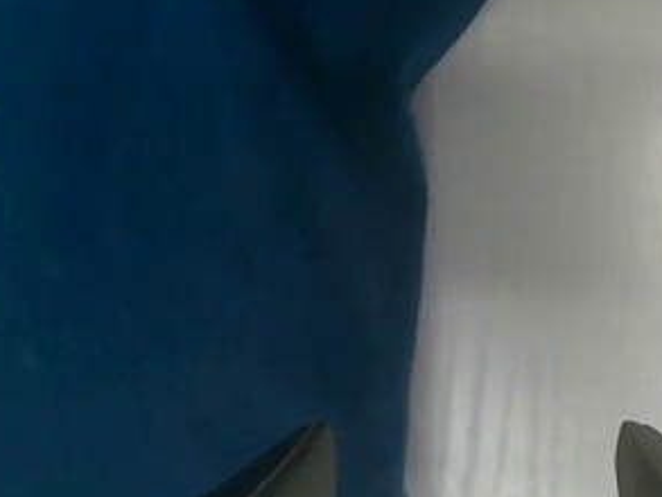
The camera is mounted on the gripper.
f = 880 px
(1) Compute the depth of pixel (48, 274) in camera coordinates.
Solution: It's 0.213 meters away.
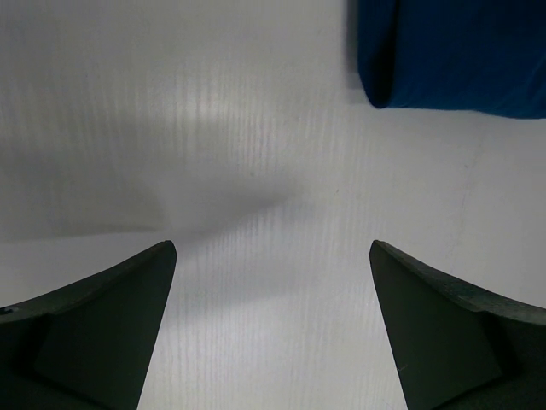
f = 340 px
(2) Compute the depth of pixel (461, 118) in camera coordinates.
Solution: It's 0.211 meters away.
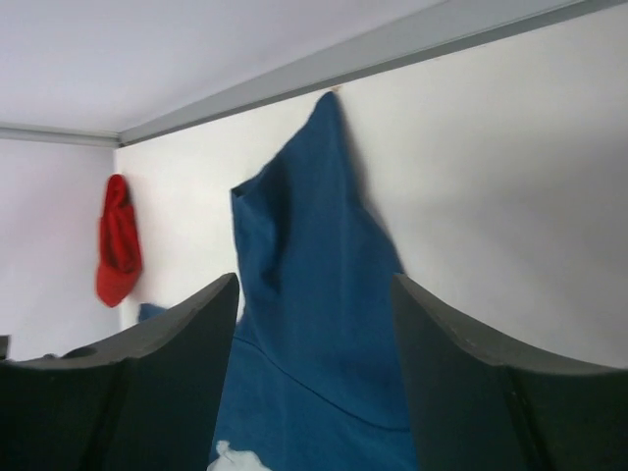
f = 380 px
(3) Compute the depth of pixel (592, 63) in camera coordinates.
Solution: It's 0.134 meters away.
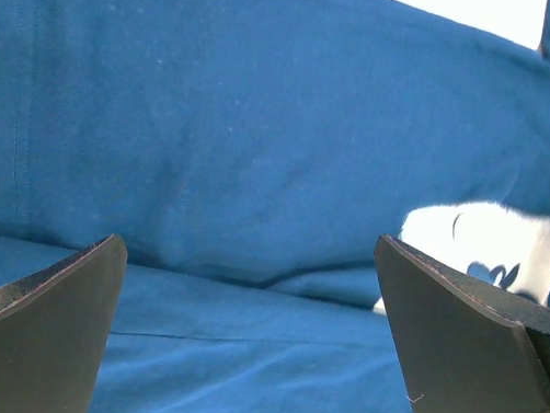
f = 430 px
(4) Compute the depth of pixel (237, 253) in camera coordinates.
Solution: It's 0.260 meters away.
